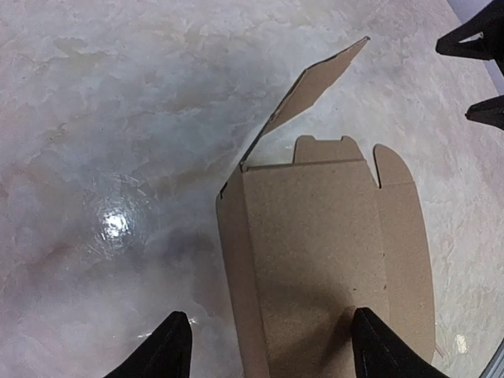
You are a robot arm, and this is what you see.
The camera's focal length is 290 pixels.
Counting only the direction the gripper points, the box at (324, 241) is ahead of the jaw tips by 1.6 centimeters.
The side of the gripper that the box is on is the right.
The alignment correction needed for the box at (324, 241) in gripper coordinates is 1.8 centimeters to the right and 2.5 centimeters up.
